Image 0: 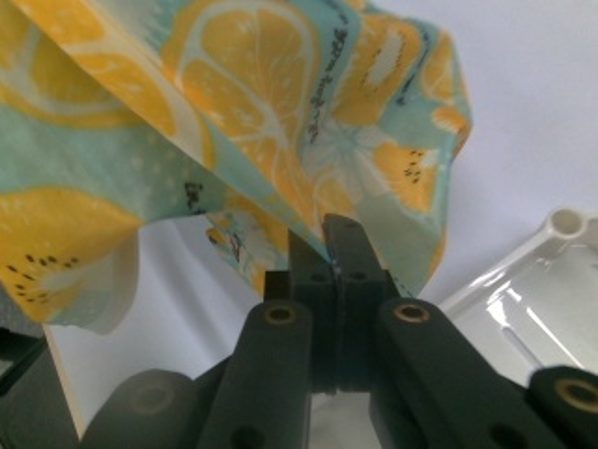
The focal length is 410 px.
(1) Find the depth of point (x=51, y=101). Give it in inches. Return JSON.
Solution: {"answer_in": 3.2}
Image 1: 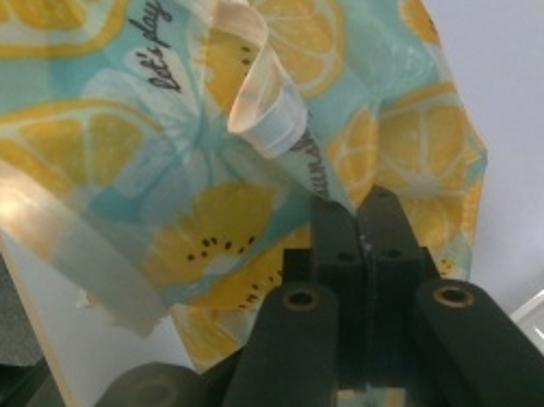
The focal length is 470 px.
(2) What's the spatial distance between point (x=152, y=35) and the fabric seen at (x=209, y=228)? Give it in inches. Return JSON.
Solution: {"answer_in": 1.7}
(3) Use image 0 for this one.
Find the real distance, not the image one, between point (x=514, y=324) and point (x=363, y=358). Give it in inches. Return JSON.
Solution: {"answer_in": 6.6}
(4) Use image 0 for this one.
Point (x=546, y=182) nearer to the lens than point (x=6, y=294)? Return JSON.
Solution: {"answer": true}
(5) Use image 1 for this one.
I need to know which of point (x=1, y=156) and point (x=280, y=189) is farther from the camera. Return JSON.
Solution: {"answer": "point (x=280, y=189)"}
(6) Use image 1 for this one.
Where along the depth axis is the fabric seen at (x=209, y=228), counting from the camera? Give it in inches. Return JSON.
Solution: {"answer_in": 4.3}
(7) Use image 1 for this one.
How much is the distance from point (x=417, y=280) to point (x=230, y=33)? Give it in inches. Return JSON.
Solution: {"answer_in": 2.3}
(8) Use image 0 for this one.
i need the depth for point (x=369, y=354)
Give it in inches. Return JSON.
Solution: {"answer_in": 3.3}
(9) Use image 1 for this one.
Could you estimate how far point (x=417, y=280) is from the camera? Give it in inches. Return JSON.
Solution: {"answer_in": 3.2}
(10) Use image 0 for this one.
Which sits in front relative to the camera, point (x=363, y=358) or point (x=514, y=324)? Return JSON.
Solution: {"answer": "point (x=363, y=358)"}
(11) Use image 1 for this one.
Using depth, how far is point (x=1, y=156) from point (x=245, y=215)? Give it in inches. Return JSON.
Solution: {"answer_in": 2.0}
